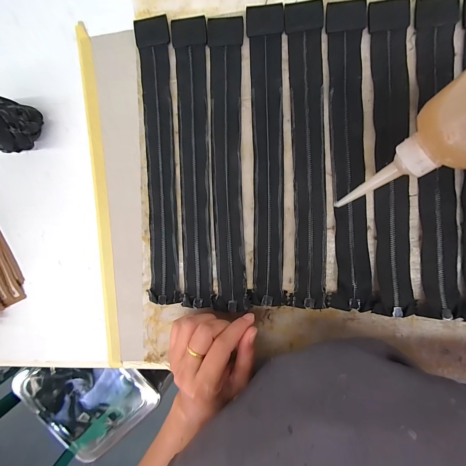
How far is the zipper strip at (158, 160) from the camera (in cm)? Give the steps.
Endpoints: (151, 17), (162, 304)
Physical size ≈ 30.6 cm
Size in the image = √((162 − 151)² + (304 − 17)²) = 287 px
Focal length ≈ 240 px
Distance from the camera = focal length × physical size / size in the image = 240 × 30.6 / 287 = 25.6 cm
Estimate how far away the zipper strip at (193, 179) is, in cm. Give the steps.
Endpoints: (188, 18), (197, 308)
Physical size ≈ 30.6 cm
Size in the image = √((197 − 188)² + (308 − 18)²) = 290 px
Distance from the camera = focal length × physical size / size in the image = 240 × 30.6 / 290 = 25.3 cm
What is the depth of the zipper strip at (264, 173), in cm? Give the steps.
Endpoints: (264, 5), (264, 305)
Physical size ≈ 30.5 cm
Size in the image = 305 − 5 = 300 px
Distance from the camera = focal length × physical size / size in the image = 240 × 30.5 / 300 = 24.4 cm
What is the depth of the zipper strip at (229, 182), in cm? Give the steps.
Endpoints: (223, 18), (229, 310)
Physical size ≈ 30.3 cm
Size in the image = √((229 − 223)² + (310 − 18)²) = 292 px
Distance from the camera = focal length × physical size / size in the image = 240 × 30.3 / 292 = 24.9 cm
